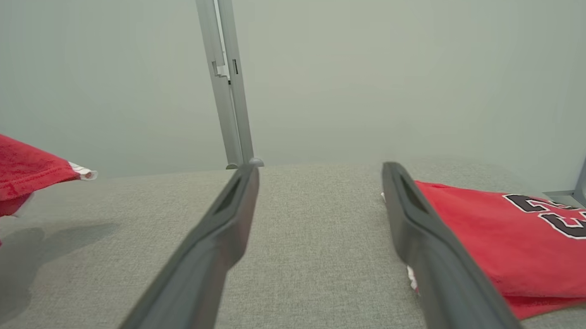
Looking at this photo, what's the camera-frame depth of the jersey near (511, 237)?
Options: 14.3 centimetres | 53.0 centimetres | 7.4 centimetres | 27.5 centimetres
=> 27.5 centimetres
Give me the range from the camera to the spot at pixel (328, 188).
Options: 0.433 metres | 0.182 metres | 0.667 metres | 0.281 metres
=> 0.433 metres
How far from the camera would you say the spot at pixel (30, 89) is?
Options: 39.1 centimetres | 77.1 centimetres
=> 77.1 centimetres
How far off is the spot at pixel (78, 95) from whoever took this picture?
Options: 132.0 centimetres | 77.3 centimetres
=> 77.3 centimetres
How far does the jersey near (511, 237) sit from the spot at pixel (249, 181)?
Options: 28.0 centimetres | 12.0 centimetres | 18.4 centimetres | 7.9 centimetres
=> 28.0 centimetres
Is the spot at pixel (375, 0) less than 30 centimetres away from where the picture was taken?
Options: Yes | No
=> No
